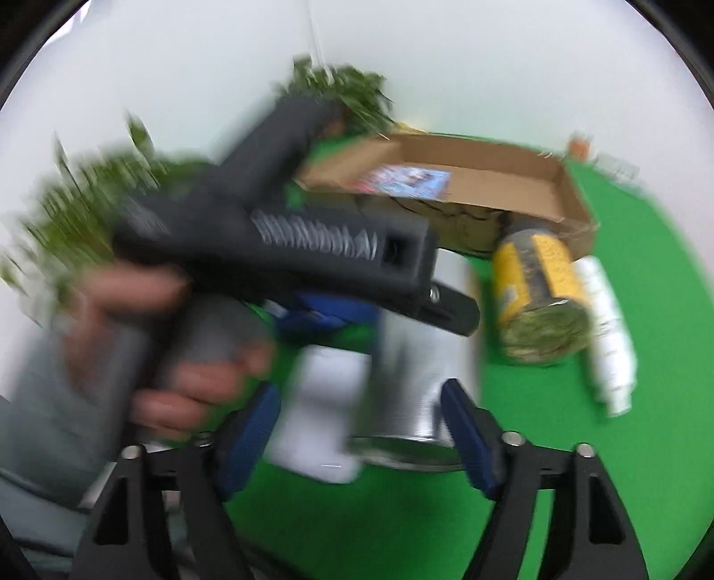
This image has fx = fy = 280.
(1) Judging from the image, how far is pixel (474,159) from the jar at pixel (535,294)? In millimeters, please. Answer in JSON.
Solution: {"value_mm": 513}
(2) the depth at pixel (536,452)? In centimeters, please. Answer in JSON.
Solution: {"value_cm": 6.2}
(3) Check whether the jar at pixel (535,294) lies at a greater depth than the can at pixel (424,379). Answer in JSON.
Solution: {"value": true}
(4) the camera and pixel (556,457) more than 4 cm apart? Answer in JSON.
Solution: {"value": true}
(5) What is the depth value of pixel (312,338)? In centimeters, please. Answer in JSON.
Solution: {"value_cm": 29.4}
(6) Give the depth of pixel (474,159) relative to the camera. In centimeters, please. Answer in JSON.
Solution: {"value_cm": 53.9}
